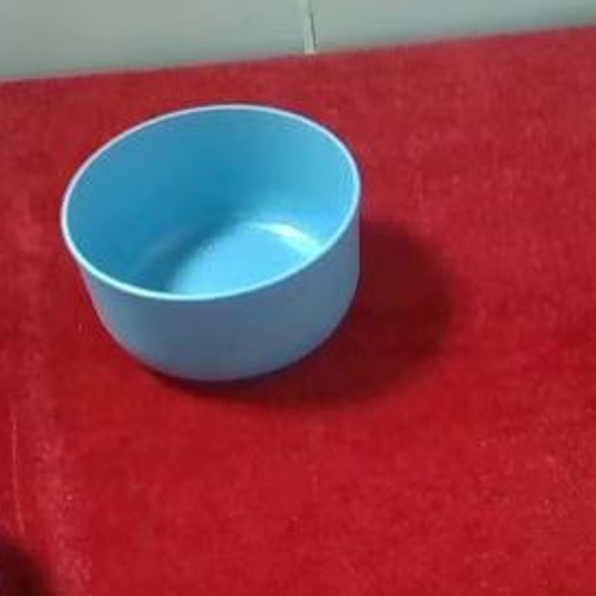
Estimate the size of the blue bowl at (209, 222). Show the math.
Actual size: about 10.8 cm
Edges: (66, 243), (356, 243)
Size in the image = 356 - 66 = 290 px
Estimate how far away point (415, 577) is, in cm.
45.5
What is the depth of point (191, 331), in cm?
48.4
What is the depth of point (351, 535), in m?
0.47
